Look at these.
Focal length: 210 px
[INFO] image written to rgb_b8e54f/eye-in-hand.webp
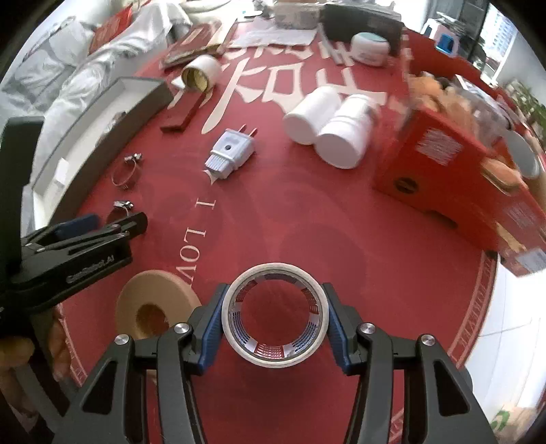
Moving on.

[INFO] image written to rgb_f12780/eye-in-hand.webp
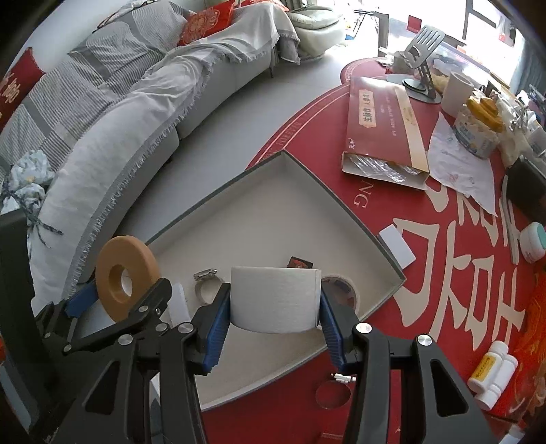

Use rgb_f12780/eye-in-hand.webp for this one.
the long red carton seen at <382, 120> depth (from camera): 27 cm.
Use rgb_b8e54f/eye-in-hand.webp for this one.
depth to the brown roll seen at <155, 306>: 13 cm.
